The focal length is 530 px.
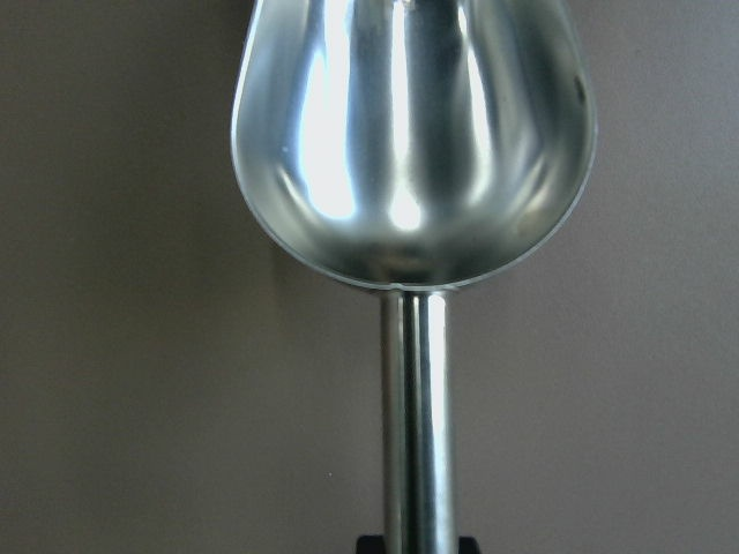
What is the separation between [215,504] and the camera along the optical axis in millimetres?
231

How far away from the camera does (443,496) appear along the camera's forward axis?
0.337 feet

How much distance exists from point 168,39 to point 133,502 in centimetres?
19.2

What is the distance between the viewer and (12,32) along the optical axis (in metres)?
0.202

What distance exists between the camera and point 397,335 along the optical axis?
0.354 ft

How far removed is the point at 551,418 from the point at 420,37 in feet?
0.535

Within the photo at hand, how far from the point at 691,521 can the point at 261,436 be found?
19.3cm

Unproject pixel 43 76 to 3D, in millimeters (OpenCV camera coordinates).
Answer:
(-126, -77, 205)

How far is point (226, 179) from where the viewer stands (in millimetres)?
212

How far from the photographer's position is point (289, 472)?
0.230 metres

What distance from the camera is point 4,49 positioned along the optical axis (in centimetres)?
20.3

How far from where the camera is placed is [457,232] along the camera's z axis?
140 mm

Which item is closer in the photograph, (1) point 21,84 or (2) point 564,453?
(1) point 21,84

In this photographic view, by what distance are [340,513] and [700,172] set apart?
0.678 ft

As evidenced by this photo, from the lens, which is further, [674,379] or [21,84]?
[674,379]

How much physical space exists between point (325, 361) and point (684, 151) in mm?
168

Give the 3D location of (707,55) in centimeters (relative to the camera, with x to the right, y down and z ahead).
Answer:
(13.2, -8.6, 20.8)

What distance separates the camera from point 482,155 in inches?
5.73

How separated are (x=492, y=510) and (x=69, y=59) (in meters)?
0.253

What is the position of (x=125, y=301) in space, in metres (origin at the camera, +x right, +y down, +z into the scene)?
(-0.100, 0.011, 0.218)
